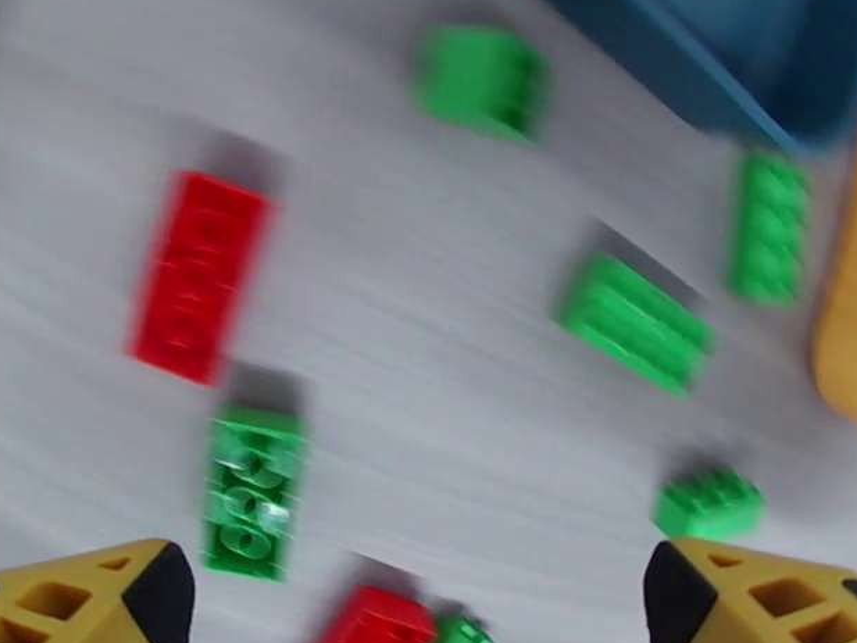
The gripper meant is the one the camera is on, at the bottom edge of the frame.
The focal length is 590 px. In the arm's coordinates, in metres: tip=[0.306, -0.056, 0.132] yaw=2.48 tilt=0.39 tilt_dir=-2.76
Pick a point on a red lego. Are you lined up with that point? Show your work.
Red lego: pixel (197, 277)
Going straight down, the gripper lands at: (335, 388)
Gap right in the picture ≈ -0.046 m
Gap up in the picture ≈ 0.044 m
Picture right, in the arm's axes = (cos(yaw), sin(yaw)) = (cos(2.48), sin(2.48)) = (-0.789, 0.614)
Picture up, in the arm's axes = (-sin(yaw), cos(yaw)) = (-0.614, -0.789)
Move = gap right × picture right + gap up × picture up = -0.046 × (-0.789, 0.614) + 0.044 × (-0.614, -0.789) = (0.009, -0.063) m
New position = tip + move = (0.306, -0.056) + (0.009, -0.063) = (0.315, -0.119) m
Distance to move = √(0.009² + (-0.063)²) = 0.064 m
Lined up (within 0.02 m)? 0.064 ≥ 0.02, so no
